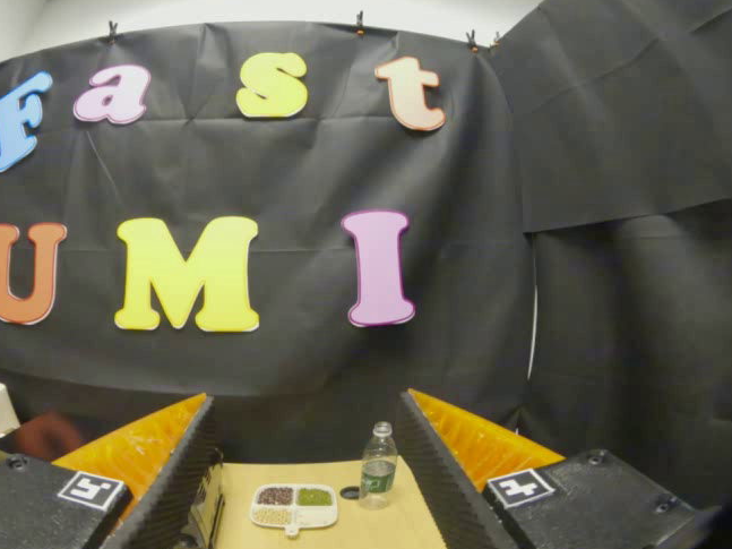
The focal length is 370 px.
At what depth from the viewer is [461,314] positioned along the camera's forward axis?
0.940 metres

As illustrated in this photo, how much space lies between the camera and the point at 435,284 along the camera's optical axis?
0.939 m

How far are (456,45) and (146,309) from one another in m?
1.407

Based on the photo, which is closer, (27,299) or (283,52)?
(27,299)

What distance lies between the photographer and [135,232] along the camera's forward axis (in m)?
0.751

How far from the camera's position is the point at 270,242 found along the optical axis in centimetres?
84.9

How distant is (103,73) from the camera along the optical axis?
0.717 m

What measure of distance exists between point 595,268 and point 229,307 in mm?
874

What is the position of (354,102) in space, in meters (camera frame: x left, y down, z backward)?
(0.014, -0.557, -0.941)

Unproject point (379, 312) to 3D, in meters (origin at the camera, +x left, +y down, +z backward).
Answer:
(-0.035, 0.107, -0.888)

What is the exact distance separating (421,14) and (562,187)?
978 mm

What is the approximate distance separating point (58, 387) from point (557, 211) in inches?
55.23

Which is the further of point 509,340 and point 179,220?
point 509,340

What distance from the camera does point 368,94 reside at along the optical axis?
0.955m

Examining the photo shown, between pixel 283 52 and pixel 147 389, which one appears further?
pixel 283 52

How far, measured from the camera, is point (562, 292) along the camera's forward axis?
843 mm

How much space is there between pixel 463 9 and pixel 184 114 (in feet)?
4.291

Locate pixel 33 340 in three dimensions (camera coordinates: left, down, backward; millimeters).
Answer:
(839, 215, -630)

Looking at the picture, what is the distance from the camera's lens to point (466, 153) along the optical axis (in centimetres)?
99.0

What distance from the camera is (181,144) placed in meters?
0.806

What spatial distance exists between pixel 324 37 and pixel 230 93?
0.406 metres
